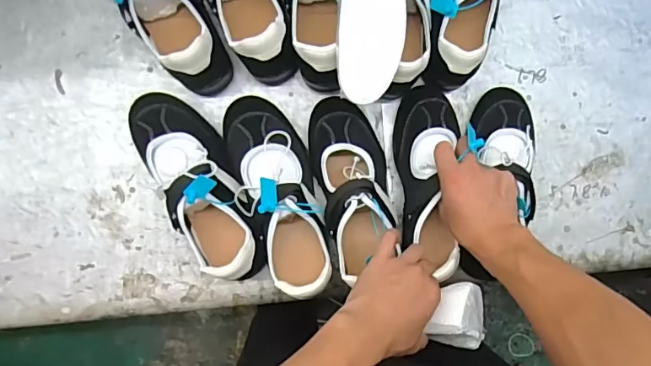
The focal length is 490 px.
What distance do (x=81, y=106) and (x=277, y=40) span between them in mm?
269

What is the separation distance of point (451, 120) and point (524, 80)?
0.135 meters

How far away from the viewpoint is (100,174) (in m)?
0.633

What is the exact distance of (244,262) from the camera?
0.550 metres

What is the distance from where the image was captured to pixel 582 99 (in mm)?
656

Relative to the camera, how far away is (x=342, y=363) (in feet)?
1.318

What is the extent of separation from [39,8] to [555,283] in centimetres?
66.0

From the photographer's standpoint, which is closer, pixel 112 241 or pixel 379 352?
pixel 379 352

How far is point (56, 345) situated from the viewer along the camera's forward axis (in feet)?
4.506

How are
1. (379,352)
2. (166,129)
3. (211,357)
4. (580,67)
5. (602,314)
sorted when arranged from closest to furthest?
(602,314) < (379,352) < (166,129) < (580,67) < (211,357)

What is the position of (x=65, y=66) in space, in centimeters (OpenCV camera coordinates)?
(-31.6, -14.2, 63.2)

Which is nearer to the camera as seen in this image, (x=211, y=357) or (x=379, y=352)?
(x=379, y=352)

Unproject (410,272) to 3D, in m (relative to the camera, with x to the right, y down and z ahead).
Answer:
(0.087, 0.091, 0.483)

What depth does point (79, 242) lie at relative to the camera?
2.074ft

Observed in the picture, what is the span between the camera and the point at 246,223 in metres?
0.565

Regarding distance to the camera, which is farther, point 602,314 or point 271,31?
point 271,31

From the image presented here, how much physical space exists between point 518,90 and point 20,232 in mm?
664

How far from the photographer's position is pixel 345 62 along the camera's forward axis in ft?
1.682

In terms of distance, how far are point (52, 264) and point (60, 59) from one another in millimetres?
253

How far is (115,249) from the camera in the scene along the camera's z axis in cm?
63.3

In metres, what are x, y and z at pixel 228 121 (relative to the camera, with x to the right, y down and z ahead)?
(-0.112, -0.071, 0.585)

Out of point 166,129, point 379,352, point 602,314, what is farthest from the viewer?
point 166,129
